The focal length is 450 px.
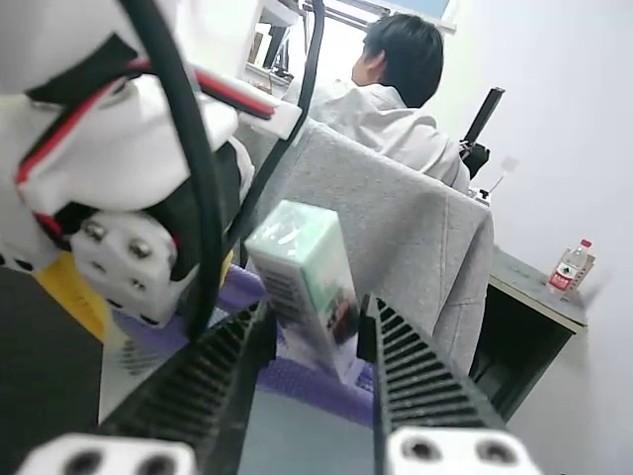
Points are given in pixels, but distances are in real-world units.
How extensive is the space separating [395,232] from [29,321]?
377 mm

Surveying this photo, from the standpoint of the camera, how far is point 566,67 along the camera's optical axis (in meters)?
1.54

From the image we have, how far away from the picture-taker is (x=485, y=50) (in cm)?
170.7

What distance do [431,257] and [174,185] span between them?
46.1 centimetres

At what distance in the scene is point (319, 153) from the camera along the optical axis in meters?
0.54

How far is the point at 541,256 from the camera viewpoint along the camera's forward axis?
1526 mm

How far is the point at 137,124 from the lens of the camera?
4.35 inches

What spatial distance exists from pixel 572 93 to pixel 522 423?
1095 mm

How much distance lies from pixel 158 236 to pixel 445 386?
0.07 metres

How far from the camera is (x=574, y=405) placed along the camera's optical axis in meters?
1.34

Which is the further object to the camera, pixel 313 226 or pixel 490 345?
pixel 490 345

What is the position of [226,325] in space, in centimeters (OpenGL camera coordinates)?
(-2.2, -2.3, -11.3)

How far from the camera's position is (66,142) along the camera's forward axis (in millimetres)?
105

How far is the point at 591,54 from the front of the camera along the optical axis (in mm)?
1498

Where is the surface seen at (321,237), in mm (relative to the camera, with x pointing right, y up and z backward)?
(3, -1, -116)

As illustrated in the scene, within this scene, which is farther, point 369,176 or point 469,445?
point 369,176

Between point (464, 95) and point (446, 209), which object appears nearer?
point (446, 209)

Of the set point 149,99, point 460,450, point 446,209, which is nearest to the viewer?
point 460,450

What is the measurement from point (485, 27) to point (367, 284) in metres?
1.56

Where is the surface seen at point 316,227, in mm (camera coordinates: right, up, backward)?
(1, 2, -120)

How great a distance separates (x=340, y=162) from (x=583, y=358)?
1.21 metres

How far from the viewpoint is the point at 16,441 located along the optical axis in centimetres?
26.9

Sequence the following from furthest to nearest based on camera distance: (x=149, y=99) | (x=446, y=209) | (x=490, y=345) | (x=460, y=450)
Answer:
(x=490, y=345) → (x=446, y=209) → (x=149, y=99) → (x=460, y=450)
